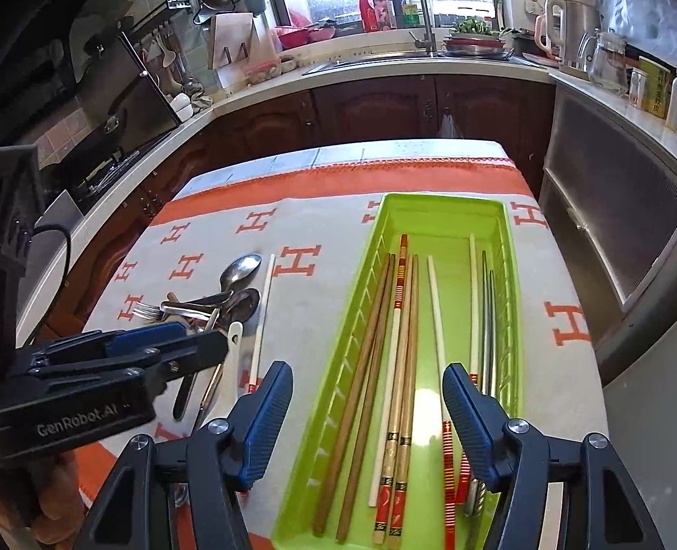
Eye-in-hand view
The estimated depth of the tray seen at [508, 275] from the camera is 19.8 cm.
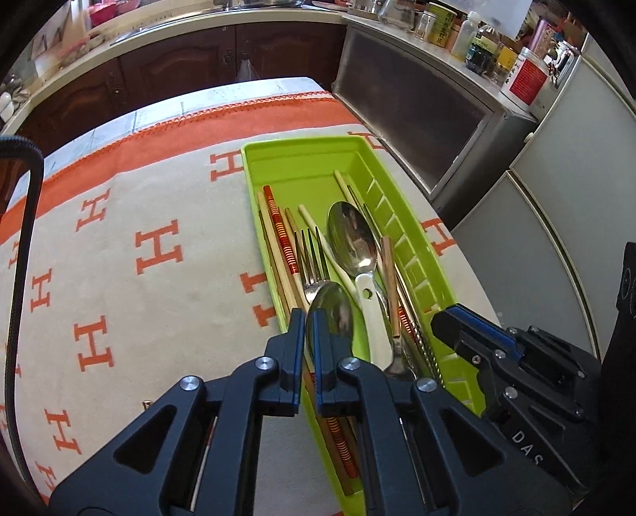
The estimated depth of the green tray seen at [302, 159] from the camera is 22.3 cm.
